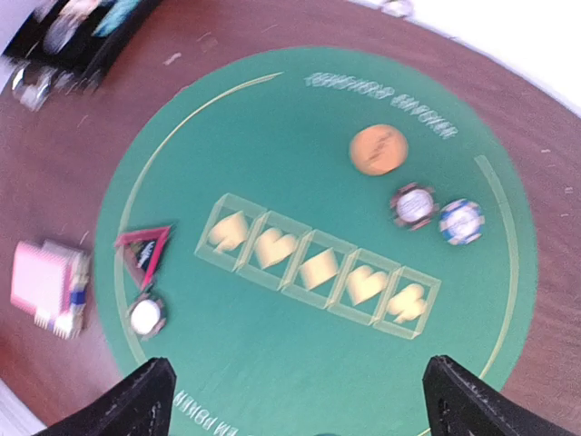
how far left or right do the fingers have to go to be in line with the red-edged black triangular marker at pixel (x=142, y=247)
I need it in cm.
15.2 cm left
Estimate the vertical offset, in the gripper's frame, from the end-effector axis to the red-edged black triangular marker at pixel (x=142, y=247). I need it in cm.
5.2 cm down
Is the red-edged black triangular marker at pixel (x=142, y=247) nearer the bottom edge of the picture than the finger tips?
No
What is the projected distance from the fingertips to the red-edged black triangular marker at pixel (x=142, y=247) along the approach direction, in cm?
Approx. 17.7 cm
